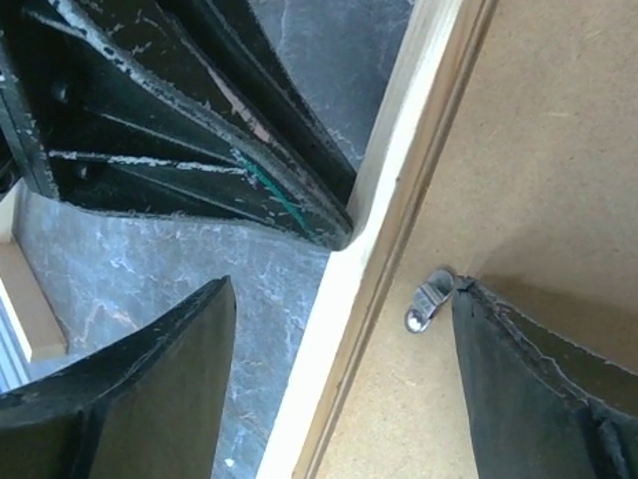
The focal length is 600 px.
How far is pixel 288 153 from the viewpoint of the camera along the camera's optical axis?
0.146 meters

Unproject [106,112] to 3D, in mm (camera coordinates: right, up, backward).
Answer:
(-52, 31, -148)

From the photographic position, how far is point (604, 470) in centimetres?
6.2

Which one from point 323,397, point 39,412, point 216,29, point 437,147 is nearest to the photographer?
point 39,412

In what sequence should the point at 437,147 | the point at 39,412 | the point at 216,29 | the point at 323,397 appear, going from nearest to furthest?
the point at 39,412 < the point at 216,29 < the point at 437,147 < the point at 323,397

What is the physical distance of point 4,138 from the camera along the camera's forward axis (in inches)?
6.01

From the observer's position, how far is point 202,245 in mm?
272

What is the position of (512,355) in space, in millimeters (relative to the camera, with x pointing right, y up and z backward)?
(32, -19, -96)

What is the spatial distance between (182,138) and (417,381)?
0.091m

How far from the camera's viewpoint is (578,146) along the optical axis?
0.127 meters

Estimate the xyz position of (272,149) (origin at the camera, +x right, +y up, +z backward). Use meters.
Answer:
(-0.011, 0.021, -0.142)

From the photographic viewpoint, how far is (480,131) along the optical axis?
14.6 centimetres

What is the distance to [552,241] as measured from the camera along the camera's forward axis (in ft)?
0.438

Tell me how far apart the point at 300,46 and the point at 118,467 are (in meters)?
0.167

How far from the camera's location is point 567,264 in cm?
13.1

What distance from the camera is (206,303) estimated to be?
0.405 ft

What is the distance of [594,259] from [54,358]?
40.4 centimetres

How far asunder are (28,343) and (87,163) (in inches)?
11.57

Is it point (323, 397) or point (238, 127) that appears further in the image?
point (323, 397)

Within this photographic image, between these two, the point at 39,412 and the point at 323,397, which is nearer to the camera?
the point at 39,412

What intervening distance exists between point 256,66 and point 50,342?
337 mm

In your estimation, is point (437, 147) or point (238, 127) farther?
point (437, 147)

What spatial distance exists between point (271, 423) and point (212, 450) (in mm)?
116
